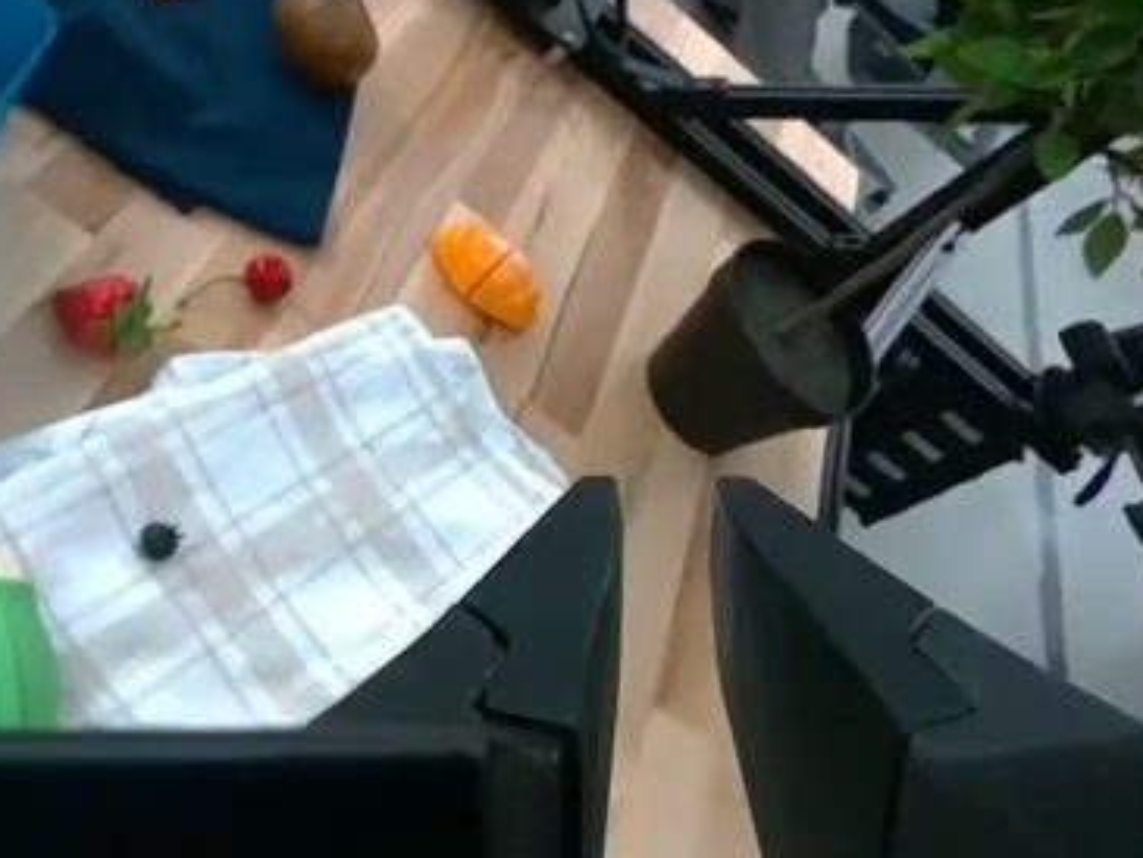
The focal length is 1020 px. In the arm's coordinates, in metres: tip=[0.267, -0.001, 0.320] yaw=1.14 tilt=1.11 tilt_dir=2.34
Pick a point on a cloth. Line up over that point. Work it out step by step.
Cloth: pixel (342, 471)
Spot straight below the gripper: below the picture
Gap right in the picture ≈ 0.075 m
Gap up in the picture ≈ 0.182 m
Picture right, in the arm's axes = (cos(yaw), sin(yaw)) = (cos(1.14), sin(1.14)) = (0.418, 0.909)
Picture up, in the arm's axes = (-sin(yaw), cos(yaw)) = (-0.909, 0.418)
Move = gap right × picture right + gap up × picture up = 0.075 × (0.418, 0.909) + 0.182 × (-0.909, 0.418) = (-0.134, 0.144) m
New position = tip + move = (0.267, -0.001) + (-0.134, 0.144) = (0.133, 0.143) m
Length of the move = √((-0.134)² + 0.144²) = 0.197 m
Lined up to begin with (within 0.02 m)? 0.197 ≥ 0.02, so no
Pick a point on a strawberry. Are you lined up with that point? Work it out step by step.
Strawberry: pixel (104, 302)
Spot straight below the gripper: below the picture
Gap right in the picture ≈ -0.043 m
Gap up in the picture ≈ 0.217 m
Picture right, in the arm's axes = (cos(yaw), sin(yaw)) = (cos(1.14), sin(1.14)) = (0.418, 0.909)
Picture up, in the arm's axes = (-sin(yaw), cos(yaw)) = (-0.909, 0.418)
Move = gap right × picture right + gap up × picture up = -0.043 × (0.418, 0.909) + 0.217 × (-0.909, 0.418) = (-0.215, 0.052) m
New position = tip + move = (0.267, -0.001) + (-0.215, 0.052) = (0.052, 0.051) m
Length of the move = √((-0.215)² + 0.052²) = 0.221 m
Lined up (within 0.02 m)? 0.221 ≥ 0.02, so no
